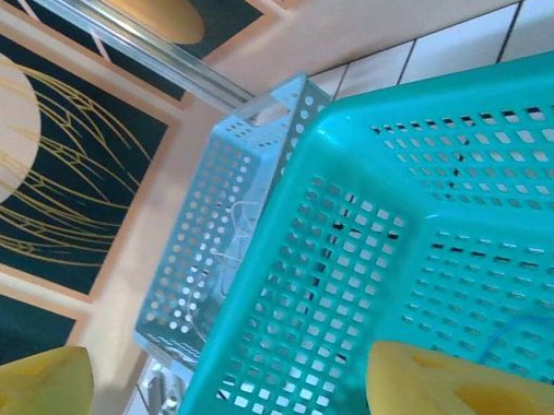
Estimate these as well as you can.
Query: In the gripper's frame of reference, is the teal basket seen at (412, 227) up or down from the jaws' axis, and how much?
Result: down 3.1 inches
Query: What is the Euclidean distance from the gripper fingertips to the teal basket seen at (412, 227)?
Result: 10.1 inches
